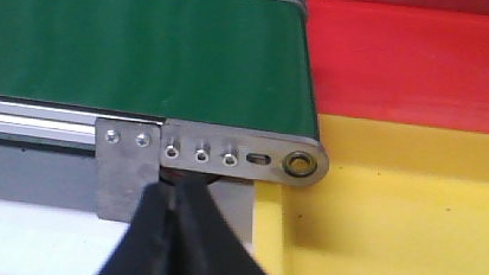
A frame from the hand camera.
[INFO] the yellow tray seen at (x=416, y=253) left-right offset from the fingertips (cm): right by 13
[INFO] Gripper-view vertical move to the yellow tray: down
